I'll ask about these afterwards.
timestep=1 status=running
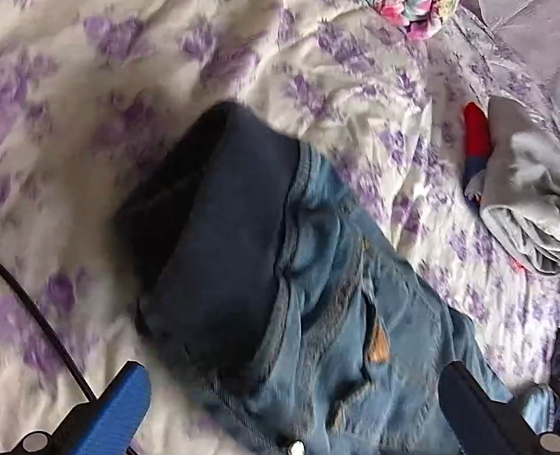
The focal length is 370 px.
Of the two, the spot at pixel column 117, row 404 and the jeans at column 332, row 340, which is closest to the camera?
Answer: the spot at pixel column 117, row 404
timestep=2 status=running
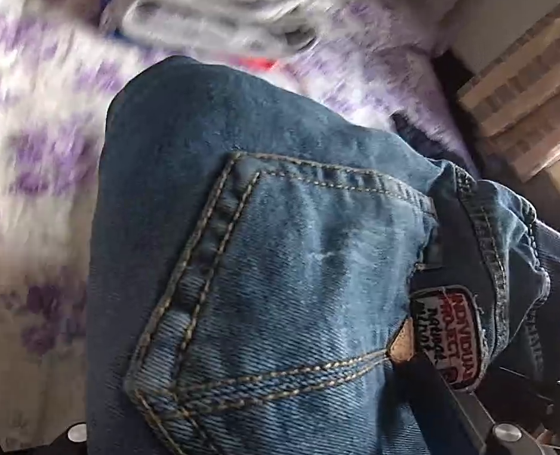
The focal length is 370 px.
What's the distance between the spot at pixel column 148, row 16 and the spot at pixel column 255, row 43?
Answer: about 13.6 cm
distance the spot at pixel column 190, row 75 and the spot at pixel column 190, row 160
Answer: about 3.1 cm
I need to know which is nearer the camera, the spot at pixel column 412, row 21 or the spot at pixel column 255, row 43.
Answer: the spot at pixel column 255, row 43
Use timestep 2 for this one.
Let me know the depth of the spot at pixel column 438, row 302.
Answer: about 10.8 cm
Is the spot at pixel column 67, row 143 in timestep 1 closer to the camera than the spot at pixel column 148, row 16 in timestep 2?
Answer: yes
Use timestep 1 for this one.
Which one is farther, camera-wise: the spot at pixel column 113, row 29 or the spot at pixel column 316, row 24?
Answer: the spot at pixel column 316, row 24
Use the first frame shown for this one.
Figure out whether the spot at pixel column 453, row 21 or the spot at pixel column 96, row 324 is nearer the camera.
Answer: the spot at pixel column 96, row 324
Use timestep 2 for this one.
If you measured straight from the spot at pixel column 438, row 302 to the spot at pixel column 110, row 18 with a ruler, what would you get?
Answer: about 37.8 cm
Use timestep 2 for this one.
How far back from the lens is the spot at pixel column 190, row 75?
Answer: about 9.9 cm
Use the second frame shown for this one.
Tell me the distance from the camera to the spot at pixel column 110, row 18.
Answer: about 29.9 cm
